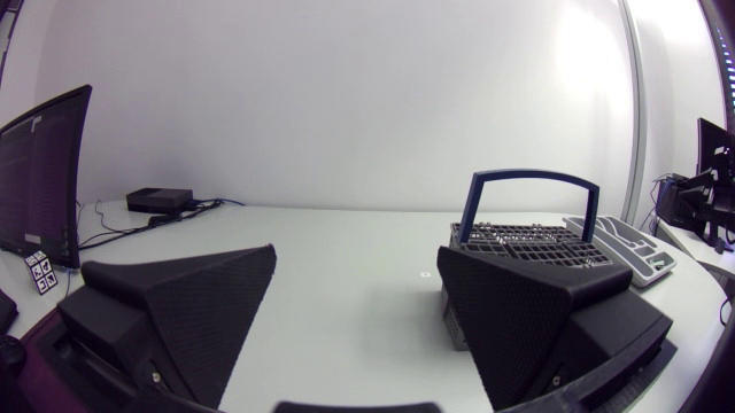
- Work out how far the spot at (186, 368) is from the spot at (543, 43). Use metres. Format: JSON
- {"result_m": 1.145}
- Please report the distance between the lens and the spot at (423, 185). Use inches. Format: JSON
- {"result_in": 31.7}
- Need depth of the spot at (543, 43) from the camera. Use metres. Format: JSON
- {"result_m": 0.679}
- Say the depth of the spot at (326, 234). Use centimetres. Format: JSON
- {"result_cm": 61.4}
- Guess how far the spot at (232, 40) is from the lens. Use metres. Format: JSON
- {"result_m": 0.678}
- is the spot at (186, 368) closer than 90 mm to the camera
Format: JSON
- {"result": true}
